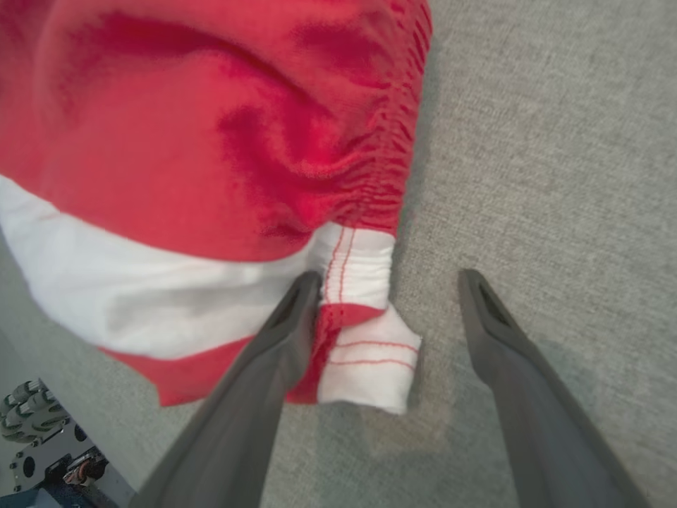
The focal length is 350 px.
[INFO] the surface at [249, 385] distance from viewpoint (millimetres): 71
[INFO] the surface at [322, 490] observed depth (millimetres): 107
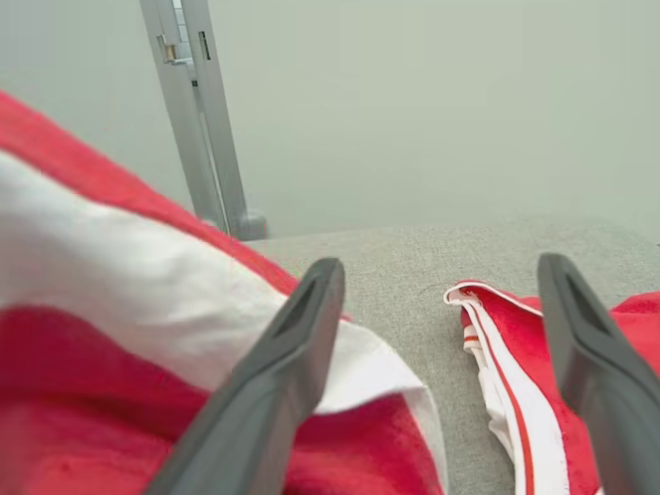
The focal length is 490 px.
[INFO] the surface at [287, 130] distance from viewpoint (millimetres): 689
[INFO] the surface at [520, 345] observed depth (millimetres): 256
